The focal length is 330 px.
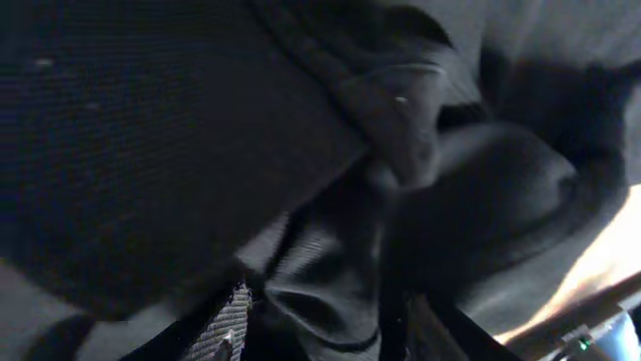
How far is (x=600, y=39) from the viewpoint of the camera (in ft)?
0.48

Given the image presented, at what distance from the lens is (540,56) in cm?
13.7

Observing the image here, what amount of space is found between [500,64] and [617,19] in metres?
0.07

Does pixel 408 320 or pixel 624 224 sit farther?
pixel 624 224

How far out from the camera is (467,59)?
11.4cm

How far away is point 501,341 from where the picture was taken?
1.235 ft

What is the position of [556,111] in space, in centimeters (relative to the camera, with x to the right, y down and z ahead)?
(11.6, -3.5, 16.1)

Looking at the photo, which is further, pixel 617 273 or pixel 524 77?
pixel 617 273

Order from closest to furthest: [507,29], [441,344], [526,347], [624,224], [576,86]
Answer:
[441,344] < [507,29] < [576,86] < [624,224] < [526,347]

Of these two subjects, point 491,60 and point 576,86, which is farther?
point 576,86

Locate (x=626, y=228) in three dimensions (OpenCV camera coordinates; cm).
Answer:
(31.5, 4.9, 33.5)

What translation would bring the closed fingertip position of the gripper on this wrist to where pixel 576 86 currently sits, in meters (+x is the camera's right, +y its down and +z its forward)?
(0.125, -0.080, 0.062)

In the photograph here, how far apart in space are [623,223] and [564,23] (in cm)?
29.8

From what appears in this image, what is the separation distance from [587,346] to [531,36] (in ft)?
1.55

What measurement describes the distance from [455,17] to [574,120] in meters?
0.11

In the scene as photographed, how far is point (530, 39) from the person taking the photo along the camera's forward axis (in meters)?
0.13

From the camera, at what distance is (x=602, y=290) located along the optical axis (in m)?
0.45

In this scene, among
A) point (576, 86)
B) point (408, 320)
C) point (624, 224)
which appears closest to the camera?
point (408, 320)

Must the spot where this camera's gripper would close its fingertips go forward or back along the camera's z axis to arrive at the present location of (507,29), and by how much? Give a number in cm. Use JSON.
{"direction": "forward", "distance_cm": 2.6}

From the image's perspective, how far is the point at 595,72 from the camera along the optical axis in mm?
157

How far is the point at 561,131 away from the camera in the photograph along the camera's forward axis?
0.17 meters

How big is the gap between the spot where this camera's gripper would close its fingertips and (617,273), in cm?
52.5

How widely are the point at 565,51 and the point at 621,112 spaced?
46 mm

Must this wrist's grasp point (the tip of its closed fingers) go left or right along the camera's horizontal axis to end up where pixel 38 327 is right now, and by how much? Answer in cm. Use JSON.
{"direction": "left", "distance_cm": 9.7}

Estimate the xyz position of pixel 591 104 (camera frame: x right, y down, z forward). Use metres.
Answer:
(0.134, -0.038, 0.161)

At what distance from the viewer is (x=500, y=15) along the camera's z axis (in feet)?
0.38

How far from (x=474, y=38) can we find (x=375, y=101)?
66 millimetres
